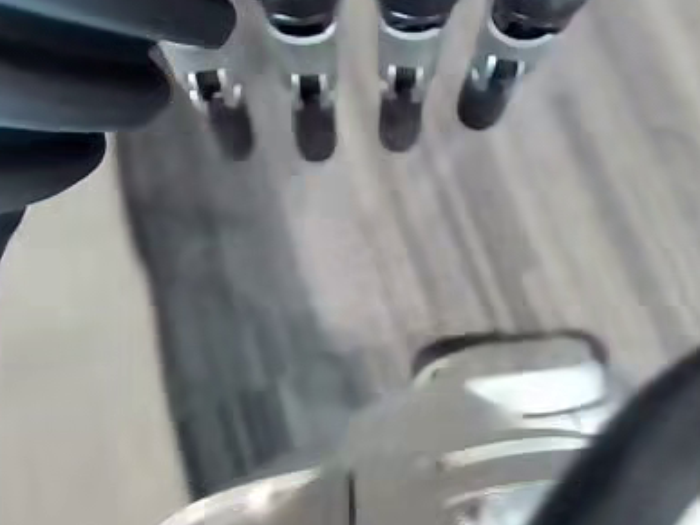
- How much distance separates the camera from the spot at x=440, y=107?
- 0.620 metres, roughly.
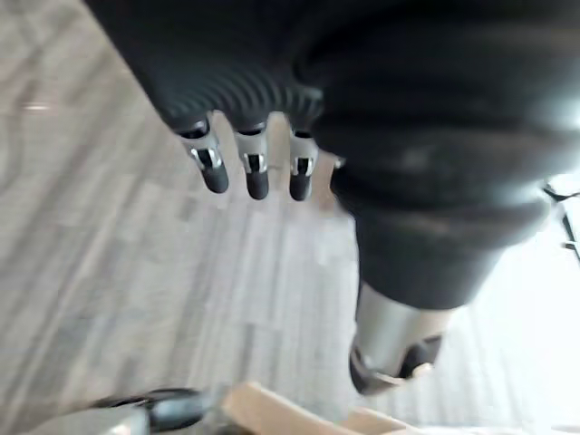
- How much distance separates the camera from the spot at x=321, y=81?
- 0.060 metres, roughly.
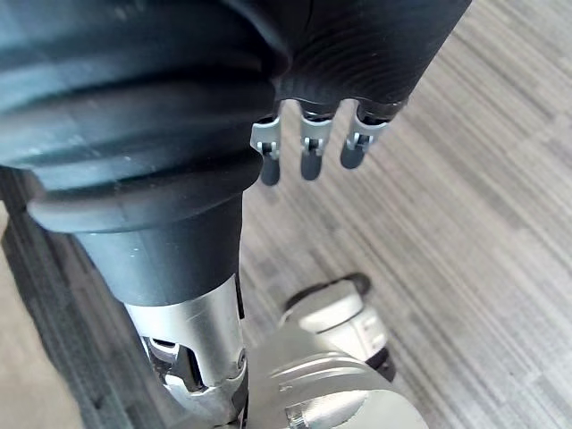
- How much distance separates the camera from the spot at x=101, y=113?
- 0.049 metres, roughly.
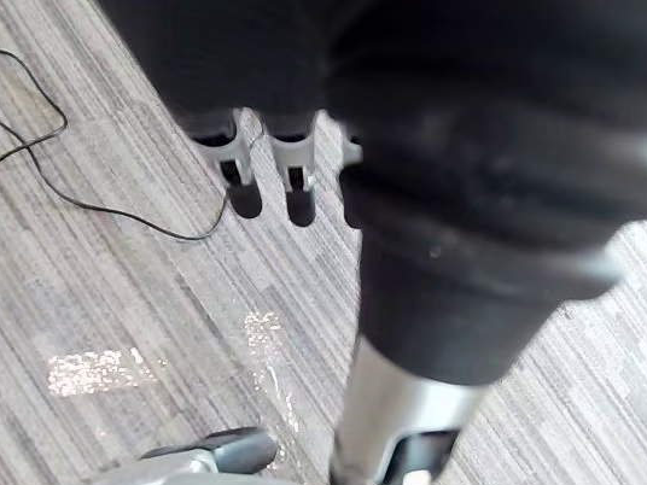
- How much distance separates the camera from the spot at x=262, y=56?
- 0.070 metres, roughly.
